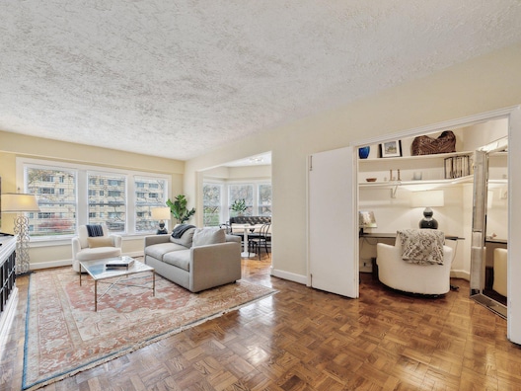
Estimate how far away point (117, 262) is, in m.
3.074
